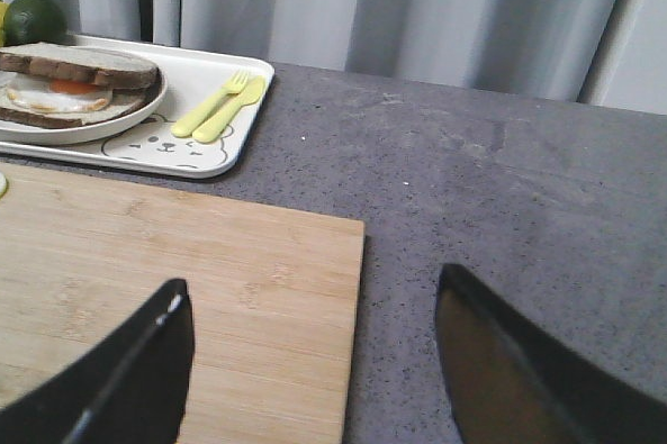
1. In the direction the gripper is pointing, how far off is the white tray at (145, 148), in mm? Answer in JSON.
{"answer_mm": 388}
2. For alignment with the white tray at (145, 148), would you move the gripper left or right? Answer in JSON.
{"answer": "left"}
